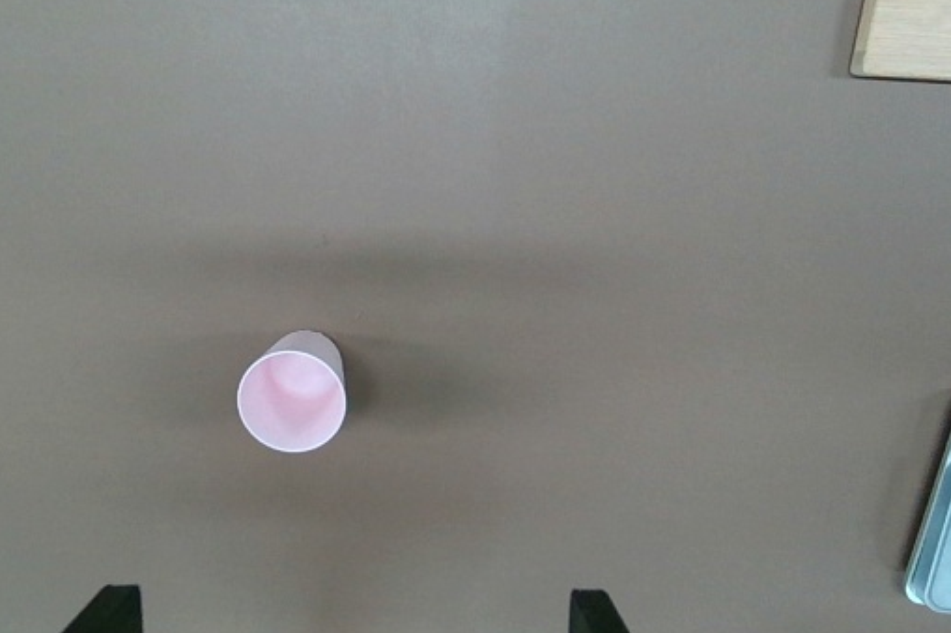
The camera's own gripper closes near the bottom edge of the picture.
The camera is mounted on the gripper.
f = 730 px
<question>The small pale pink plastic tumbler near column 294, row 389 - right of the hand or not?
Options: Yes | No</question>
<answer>No</answer>
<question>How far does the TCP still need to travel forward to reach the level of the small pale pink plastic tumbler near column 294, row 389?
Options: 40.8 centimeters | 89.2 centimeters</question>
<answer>40.8 centimeters</answer>
